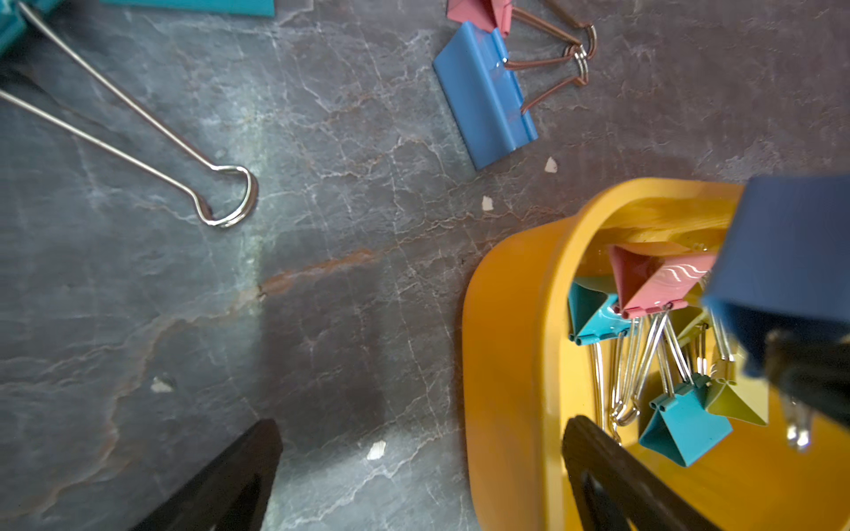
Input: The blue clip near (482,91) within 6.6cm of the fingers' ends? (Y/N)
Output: N.
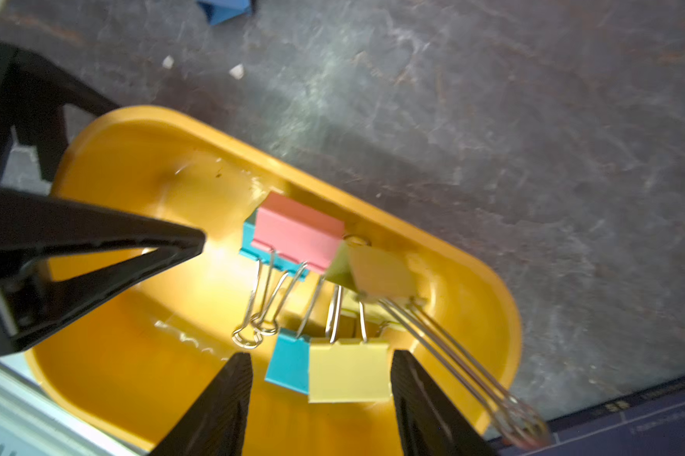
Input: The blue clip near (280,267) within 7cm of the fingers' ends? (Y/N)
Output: N.
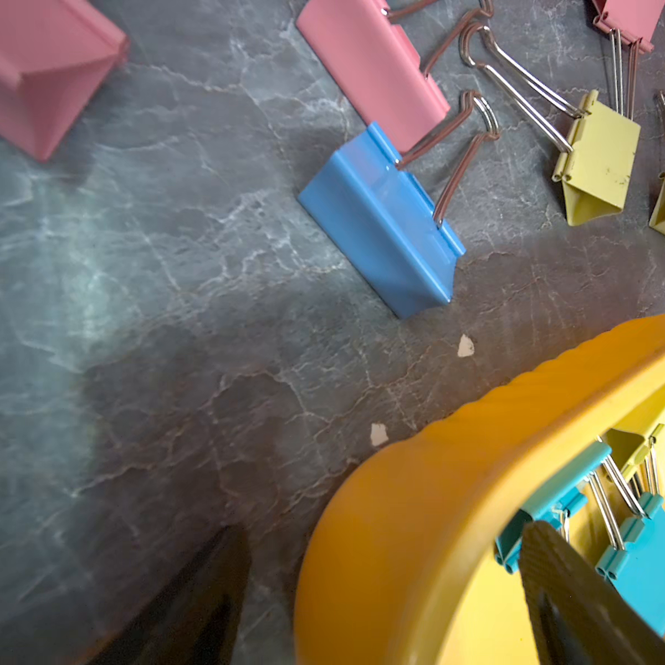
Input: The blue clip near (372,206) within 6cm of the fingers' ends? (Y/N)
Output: N.
